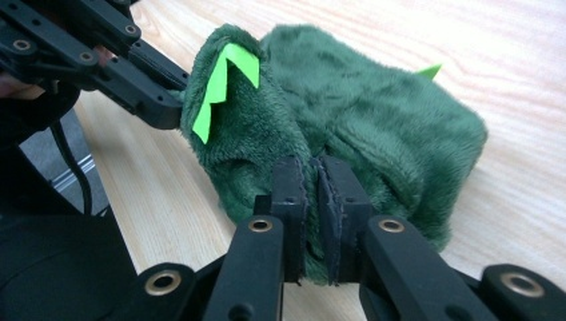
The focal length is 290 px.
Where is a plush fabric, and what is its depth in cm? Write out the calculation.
Pixel: (349, 109)
Edges: (185, 95), (449, 214)
Span in the image = √((449 - 185)² + (214 - 95)²) = 290 px
Physical span ≈ 12.4 cm
Depth = focal length · physical span / span in the image = 290 · 12.4 / 290 = 12.4 cm
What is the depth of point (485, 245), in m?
0.137
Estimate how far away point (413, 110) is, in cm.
13.0
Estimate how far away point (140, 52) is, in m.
0.150
